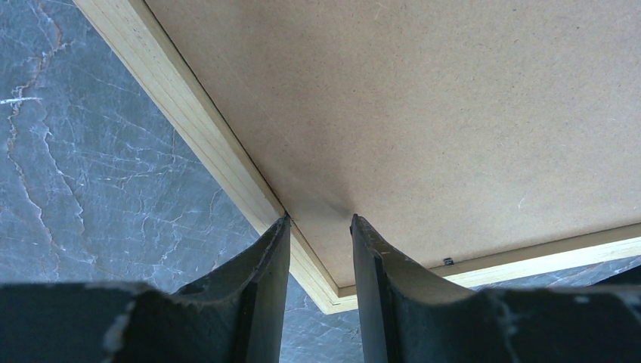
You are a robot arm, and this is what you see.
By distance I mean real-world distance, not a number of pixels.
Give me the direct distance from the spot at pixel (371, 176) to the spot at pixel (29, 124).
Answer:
Roughly 14.7 centimeters
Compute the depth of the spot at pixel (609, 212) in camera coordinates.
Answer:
Roughly 15.3 centimeters
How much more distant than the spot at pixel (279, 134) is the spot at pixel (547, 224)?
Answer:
Roughly 2.9 centimeters
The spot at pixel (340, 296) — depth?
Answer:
Roughly 19.1 centimeters
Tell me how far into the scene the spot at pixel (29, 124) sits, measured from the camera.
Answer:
Roughly 13.8 centimeters
